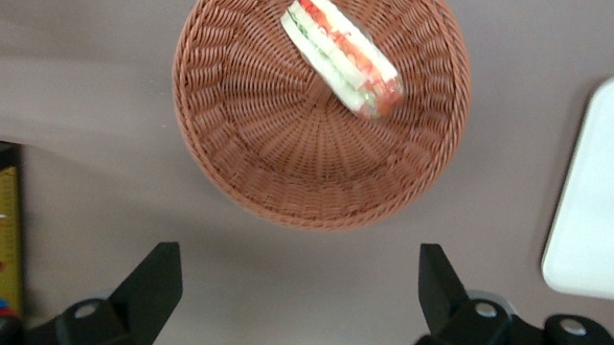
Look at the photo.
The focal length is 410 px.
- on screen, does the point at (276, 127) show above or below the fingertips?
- above
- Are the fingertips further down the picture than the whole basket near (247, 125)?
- yes
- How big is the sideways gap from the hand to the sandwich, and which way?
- right 2.0 centimetres
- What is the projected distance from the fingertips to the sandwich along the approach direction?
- roughly 19.1 centimetres
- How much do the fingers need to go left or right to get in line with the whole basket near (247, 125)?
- left 8.2 centimetres
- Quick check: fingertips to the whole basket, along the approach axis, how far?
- roughly 29.3 centimetres
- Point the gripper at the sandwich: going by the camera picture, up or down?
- up
